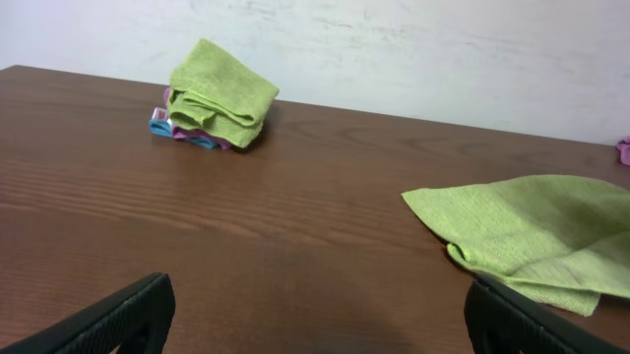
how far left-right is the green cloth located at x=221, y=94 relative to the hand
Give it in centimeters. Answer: 12.2cm left
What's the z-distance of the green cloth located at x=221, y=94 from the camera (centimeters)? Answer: 41.0cm
